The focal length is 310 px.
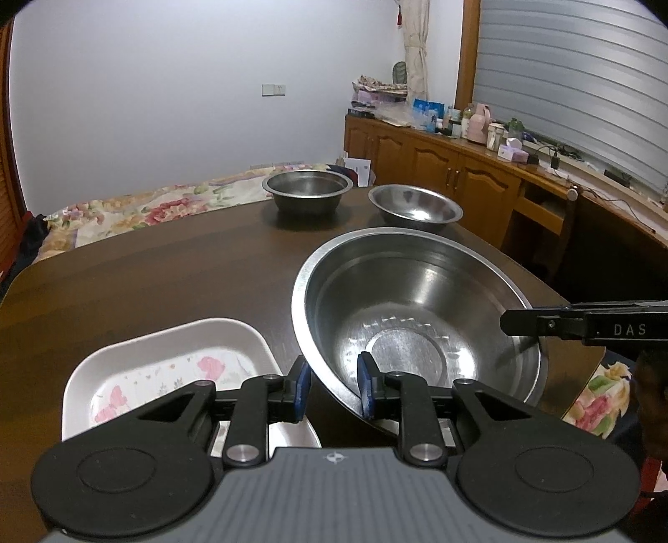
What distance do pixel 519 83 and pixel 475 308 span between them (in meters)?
1.806

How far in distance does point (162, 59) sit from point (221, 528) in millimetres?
2149

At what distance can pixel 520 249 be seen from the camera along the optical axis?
1.334 metres

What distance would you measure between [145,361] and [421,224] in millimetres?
322

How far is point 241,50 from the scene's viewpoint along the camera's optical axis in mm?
1463

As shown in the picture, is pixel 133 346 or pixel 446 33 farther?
pixel 446 33

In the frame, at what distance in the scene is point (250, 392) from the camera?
3.55 inches

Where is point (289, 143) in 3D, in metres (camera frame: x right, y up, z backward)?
(-0.357, 1.040, -2.016)

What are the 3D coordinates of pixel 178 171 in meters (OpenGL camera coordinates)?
(-1.056, 0.782, -1.738)

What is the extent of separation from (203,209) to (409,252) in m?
1.036

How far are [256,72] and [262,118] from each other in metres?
0.340

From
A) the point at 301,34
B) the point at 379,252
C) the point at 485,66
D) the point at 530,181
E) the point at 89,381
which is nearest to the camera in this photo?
the point at 89,381

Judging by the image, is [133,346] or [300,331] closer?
[300,331]

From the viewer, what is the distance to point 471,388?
3.52 inches

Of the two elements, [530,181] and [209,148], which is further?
[209,148]

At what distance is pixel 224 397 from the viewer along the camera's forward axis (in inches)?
3.54

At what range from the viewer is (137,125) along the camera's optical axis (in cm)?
142.0

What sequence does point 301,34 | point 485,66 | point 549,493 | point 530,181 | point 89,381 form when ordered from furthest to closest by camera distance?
point 301,34 → point 485,66 → point 530,181 → point 89,381 → point 549,493

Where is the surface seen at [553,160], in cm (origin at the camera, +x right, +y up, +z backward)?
(103.7, 62.8, -114.6)

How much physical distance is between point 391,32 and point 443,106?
875 millimetres

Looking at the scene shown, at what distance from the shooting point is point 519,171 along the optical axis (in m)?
1.065

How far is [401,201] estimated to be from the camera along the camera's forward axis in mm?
446

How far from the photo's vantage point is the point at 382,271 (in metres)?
0.233
